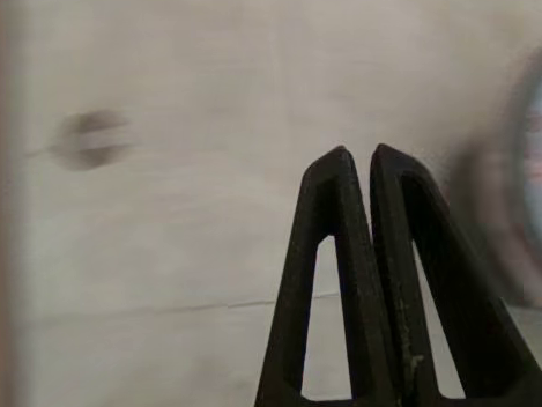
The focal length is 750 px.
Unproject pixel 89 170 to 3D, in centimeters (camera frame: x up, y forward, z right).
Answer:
(3.4, 77.3, -18.5)

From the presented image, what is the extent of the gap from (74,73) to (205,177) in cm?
17.3

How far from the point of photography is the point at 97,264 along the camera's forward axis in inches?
29.95

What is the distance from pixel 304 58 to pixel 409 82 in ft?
0.394

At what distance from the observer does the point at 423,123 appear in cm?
82.3

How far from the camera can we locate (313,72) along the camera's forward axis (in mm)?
821

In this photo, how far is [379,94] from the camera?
0.823m

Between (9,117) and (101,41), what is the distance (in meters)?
0.124

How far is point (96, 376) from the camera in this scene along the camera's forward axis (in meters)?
0.750

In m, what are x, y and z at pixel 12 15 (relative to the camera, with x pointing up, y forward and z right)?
(0.195, 0.783, -0.267)

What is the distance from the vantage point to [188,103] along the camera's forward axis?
801 millimetres

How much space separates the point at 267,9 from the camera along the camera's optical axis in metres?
0.826

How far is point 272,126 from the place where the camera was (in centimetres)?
80.7

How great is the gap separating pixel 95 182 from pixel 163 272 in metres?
0.115

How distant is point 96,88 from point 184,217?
6.44 inches

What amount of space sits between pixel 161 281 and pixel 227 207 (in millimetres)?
102

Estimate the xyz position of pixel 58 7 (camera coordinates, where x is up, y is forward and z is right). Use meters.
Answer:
(0.207, 0.797, -0.224)

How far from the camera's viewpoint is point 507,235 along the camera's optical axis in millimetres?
526
